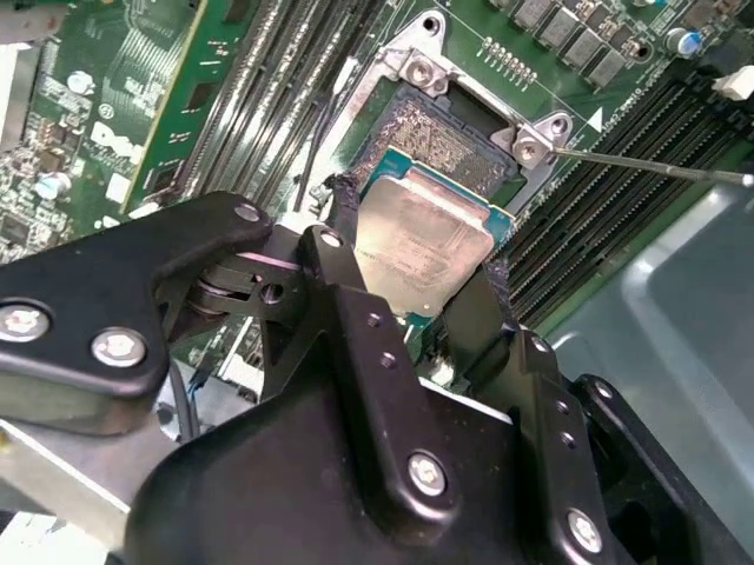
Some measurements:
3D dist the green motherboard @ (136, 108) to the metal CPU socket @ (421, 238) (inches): 4.6
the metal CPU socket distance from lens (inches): 5.7
